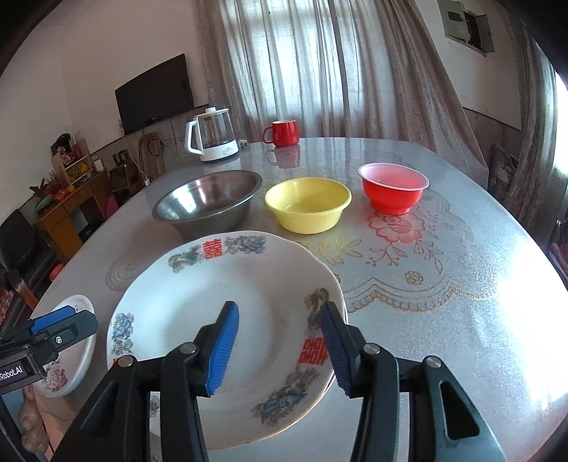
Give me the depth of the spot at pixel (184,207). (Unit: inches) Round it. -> approximately 13 inches
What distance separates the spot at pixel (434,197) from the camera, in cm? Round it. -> approximately 32 centimeters
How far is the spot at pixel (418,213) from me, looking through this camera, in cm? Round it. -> approximately 29 centimeters
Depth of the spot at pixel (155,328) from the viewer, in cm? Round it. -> approximately 17 centimeters
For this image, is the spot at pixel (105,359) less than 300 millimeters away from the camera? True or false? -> true
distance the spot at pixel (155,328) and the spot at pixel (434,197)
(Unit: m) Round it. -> approximately 0.47 meters
